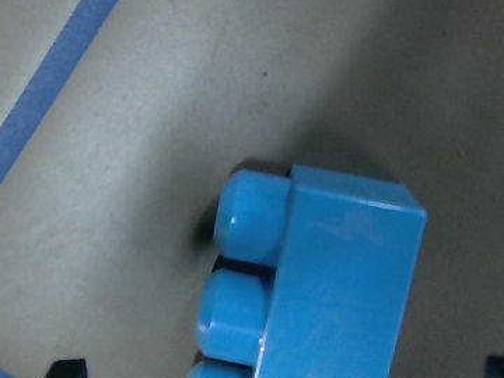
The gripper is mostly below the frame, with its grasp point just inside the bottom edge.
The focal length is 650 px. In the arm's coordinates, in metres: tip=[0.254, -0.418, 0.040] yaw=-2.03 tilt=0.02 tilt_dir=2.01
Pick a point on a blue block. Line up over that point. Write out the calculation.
Blue block: at (301, 343)
Going straight down, the gripper lands at: (284, 322)
Offset right in the image ~ 0.005 m
Offset up in the image ~ -0.006 m
Image right, in the arm's axes = (cos(yaw), sin(yaw)) = (cos(-2.03), sin(-2.03)) = (-0.443, -0.896)
Image up, in the arm's axes = (-sin(yaw), cos(yaw)) = (0.896, -0.443)
Move = offset right * image right + offset up * image up = 0.005 * (-0.443, -0.896) + (-0.006) * (0.896, -0.443) = (-0.008, -0.002) m
New position = tip + move = (0.254, -0.418) + (-0.008, -0.002) = (0.246, -0.420) m
Length of the move = sqrt((-0.008)**2 + (-0.002)**2) = 0.008 m
Lined up to begin with (within 0.02 m)? 0.008 < 0.02, so yes
